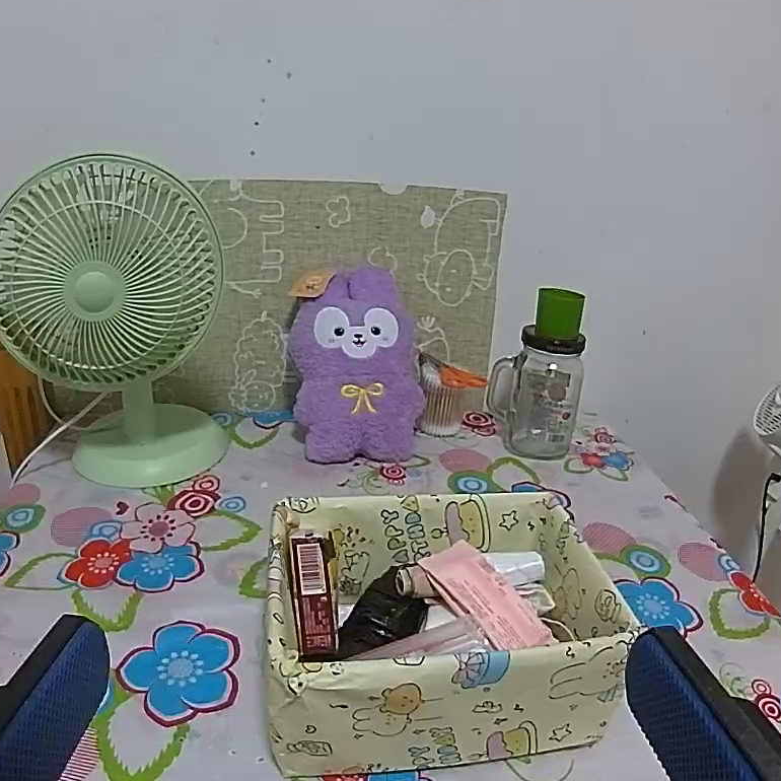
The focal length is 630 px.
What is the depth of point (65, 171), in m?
0.423
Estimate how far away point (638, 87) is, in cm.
64.2
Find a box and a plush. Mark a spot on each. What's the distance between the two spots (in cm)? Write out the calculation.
Box: pixel (439, 709), depth ≈ 28.9 cm
Plush: pixel (358, 379), depth ≈ 63.9 cm
Gap in the image plane ≈ 20.1 cm
Depth gap = 63.9 - 28.9 = 35.0 cm
Total distance = √(gap in the image plane² + depth gap²) = √(20.1² + 35.0²) = 40.4 cm
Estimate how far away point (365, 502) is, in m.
0.406
